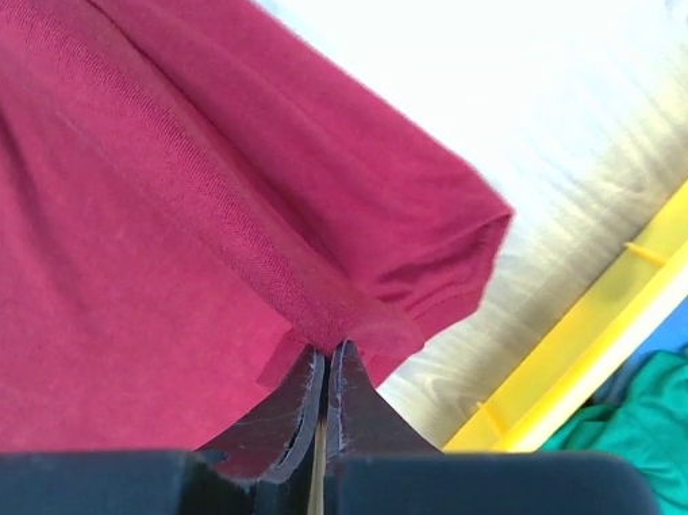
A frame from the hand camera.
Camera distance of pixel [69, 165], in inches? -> 10.2
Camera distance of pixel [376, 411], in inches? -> 3.6
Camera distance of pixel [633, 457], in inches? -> 10.7
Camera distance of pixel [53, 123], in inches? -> 9.9
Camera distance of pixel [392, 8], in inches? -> 10.1
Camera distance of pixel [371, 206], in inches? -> 10.6
